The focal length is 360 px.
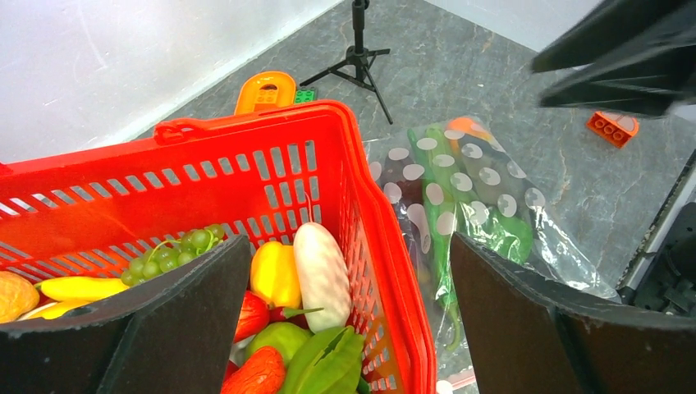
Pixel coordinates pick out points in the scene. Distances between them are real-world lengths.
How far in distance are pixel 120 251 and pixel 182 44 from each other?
387 millimetres

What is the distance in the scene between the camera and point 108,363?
0.206ft

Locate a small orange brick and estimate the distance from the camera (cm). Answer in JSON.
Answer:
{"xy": [609, 127], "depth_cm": 55.3}

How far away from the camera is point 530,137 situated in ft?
1.87

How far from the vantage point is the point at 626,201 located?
507mm

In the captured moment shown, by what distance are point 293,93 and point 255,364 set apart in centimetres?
43.9

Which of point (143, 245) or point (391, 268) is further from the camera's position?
point (143, 245)

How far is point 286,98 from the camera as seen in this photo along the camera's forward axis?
23.49 inches

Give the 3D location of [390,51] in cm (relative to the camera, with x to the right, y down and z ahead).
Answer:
(7.1, -28.5, 68.6)

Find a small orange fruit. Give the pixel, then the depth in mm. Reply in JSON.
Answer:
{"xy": [464, 125], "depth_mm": 477}

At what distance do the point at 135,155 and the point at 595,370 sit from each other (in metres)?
0.32

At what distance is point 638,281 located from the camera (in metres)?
0.45

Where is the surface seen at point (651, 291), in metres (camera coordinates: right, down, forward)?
(0.367, 0.116, 0.433)

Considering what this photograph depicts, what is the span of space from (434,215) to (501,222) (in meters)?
0.07

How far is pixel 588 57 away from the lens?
26.1 centimetres

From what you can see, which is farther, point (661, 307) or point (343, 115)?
point (661, 307)

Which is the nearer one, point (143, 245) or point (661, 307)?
point (143, 245)

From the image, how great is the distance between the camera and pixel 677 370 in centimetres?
4.9

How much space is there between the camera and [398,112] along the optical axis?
23.91 inches
